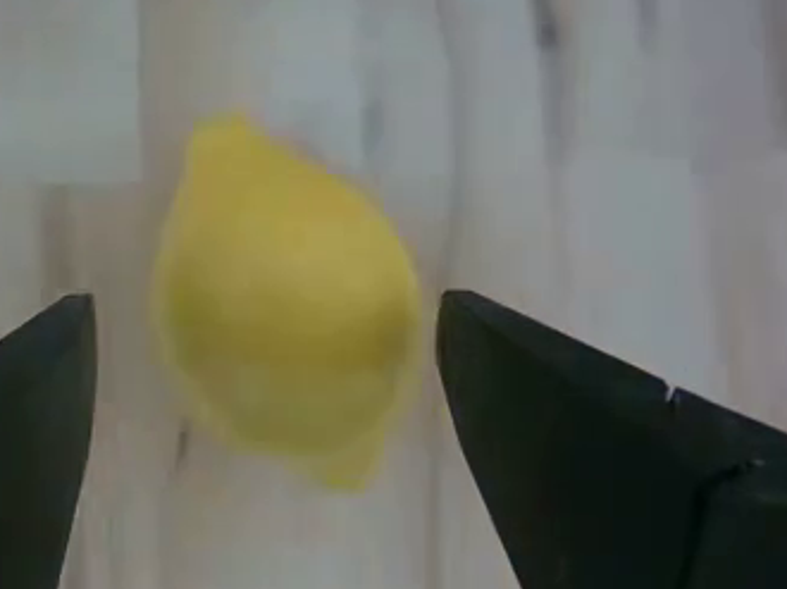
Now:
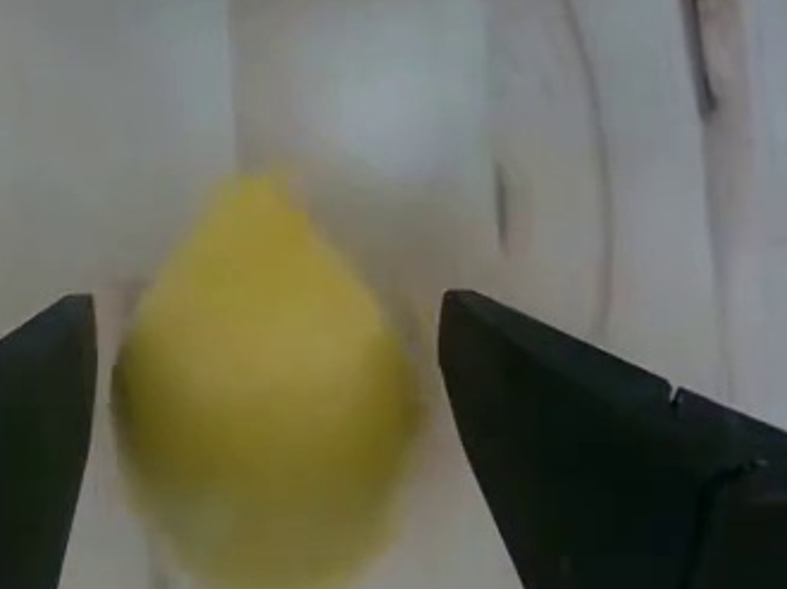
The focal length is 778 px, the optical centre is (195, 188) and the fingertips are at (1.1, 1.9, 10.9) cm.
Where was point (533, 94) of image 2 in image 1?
[401, 31]
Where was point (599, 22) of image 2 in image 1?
out of view
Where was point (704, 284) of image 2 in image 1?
[542, 192]
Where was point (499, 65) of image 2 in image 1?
[374, 8]
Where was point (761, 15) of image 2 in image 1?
out of view
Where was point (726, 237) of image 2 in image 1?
[563, 151]
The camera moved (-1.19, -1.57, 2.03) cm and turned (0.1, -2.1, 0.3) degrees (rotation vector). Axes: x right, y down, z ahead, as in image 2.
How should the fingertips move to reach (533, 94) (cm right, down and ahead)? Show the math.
Same point in image 1: (401, 31)
Lens distortion: small
With the camera's turn undone = (401, 31) rotated by (-0.1, 2.1, -0.3) degrees = (431, 30)
Shift in x = 431 − 533 = -102 px
Pixels from centre = 431 − 195 = 236 px
Depth = (focal length × move right − pixels from centre × move ahead) / shift = (778 × (-1.19) − 236 × 2.03) / (-102) = (-925.82 − 479.08) / (-102) = -1404.9 / (-102) = 13.8 cm
Right of the camera = (x − centre x) × depth / focal length = (533 − 195) × 13.8 / 778 = 6.0 cm
Down from the camera = (y − centre y) × depth / focal length = (94 − 188) × 13.8 / 778 = -1.7 cm
From the fingertips = (right, down, depth) − fingertips = (6.0, -1.7, 13.8) − (1.1, 1.9, 10.9) = (4.9, -3.6, 2.9) cm
If I closed now, would that point be between the fingertips? no
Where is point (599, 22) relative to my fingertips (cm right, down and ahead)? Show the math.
Same point in image 1: out of view, so can't triangulate
Depth by eye ≈ 13.3 cm
Right of the camera = (x − centre x) × depth / focal length = (599 − 195) × 13.3 / 778 = 6.9 cm
Down from the camera = (y − centre y) × depth / focal length = (22 − 188) × 13.3 / 778 = -2.8 cm
From the fingertips = (right, down, depth) − fingertips = (6.9, -2.8, 13.3) − (1.1, 1.9, 10.9) = (5.8, -4.7, 2.4) cm
If I closed now, would that point be between the fingertips? no
